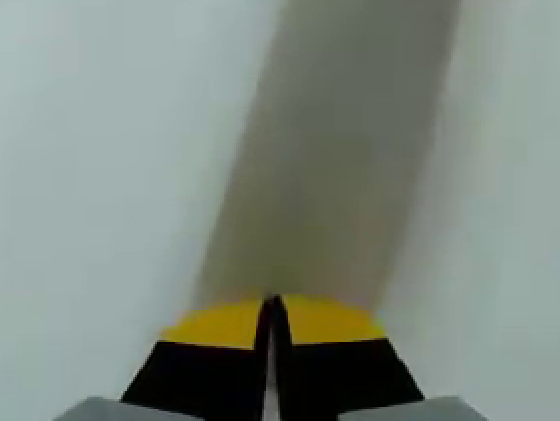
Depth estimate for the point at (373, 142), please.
14.6 centimeters.
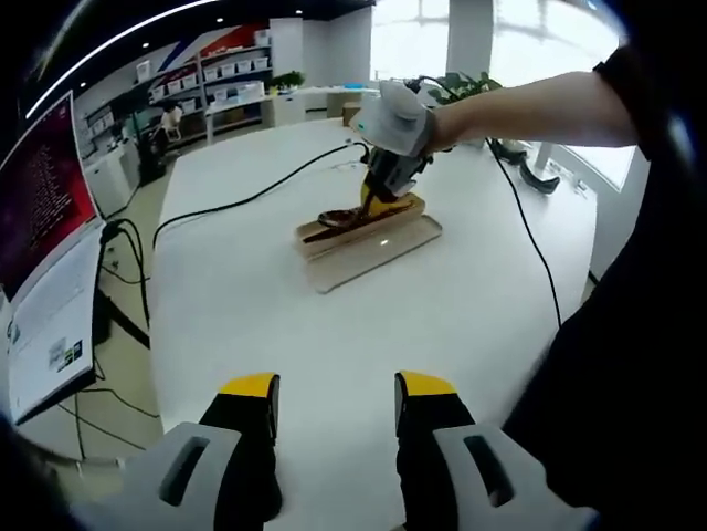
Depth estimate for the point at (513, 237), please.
38.6 centimeters.
